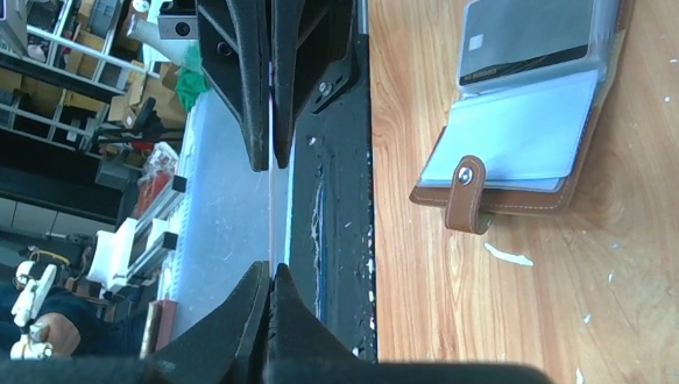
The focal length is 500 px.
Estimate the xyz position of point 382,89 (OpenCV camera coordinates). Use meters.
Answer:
(0.035, -0.087, 0.433)

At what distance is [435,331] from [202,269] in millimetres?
448

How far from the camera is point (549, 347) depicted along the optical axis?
0.244 metres

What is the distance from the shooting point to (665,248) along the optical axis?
8.55 inches

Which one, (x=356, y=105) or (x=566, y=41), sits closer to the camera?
(x=566, y=41)

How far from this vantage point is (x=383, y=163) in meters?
0.400

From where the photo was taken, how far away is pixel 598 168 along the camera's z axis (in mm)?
251

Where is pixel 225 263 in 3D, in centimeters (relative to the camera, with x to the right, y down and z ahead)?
(-14.3, 8.9, 61.0)

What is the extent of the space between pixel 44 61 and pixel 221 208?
4006 mm

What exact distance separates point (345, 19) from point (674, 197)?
6.10 inches

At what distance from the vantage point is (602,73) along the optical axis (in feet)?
0.839

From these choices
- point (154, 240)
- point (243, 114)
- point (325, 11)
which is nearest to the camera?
point (243, 114)

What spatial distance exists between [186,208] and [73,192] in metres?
3.901

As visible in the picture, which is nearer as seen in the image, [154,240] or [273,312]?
[273,312]

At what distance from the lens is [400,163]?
0.383 metres

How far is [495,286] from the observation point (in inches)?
10.99

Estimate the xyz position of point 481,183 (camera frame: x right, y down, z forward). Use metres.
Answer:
(0.071, -0.004, 0.263)

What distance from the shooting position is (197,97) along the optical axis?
98.3cm

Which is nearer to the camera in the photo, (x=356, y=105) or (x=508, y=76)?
(x=508, y=76)

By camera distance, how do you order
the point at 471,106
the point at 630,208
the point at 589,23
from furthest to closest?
the point at 471,106, the point at 589,23, the point at 630,208

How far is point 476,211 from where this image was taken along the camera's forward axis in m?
0.264

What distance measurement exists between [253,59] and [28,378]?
125mm

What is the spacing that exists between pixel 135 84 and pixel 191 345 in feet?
13.588
